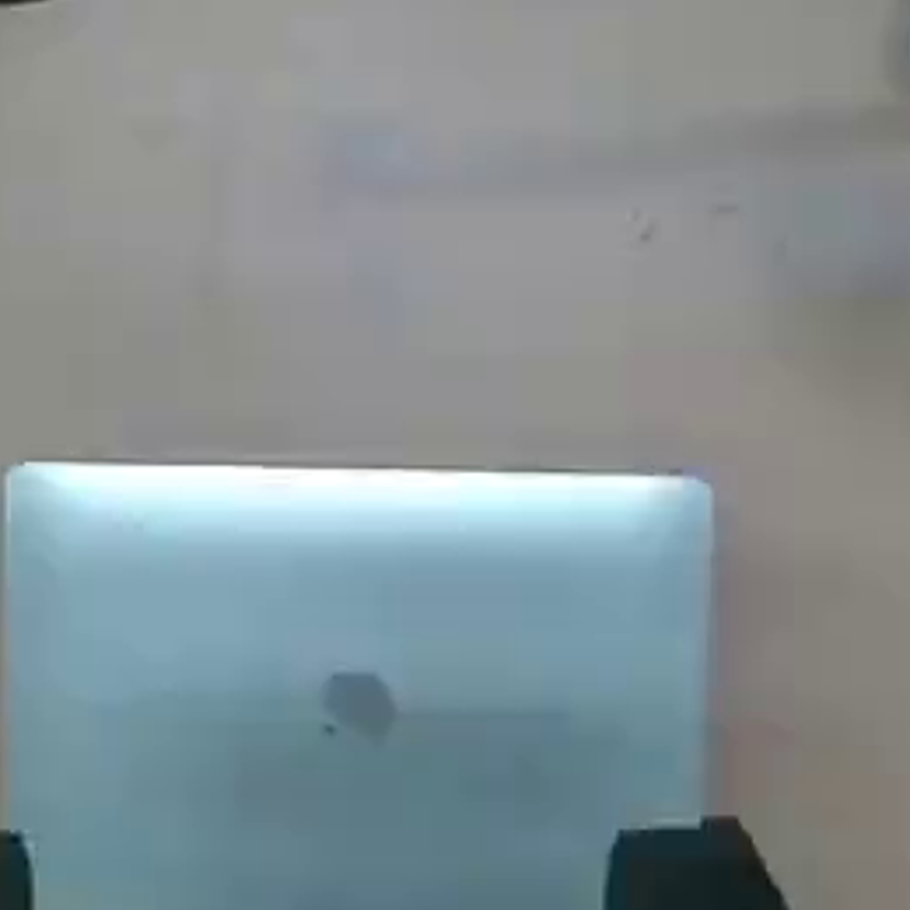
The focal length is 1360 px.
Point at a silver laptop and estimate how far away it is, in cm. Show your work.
Position in the image: (327, 705)
Edges: (8, 701), (705, 701)
Apparent size = 705 - 8 = 697 px
True size: about 30.4 cm
Depth = focal length * true size / apparent size = 1360 * 30.4 / 697 = 59.3 cm
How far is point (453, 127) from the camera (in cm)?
57.8
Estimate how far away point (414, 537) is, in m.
0.584
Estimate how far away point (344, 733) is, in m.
0.591
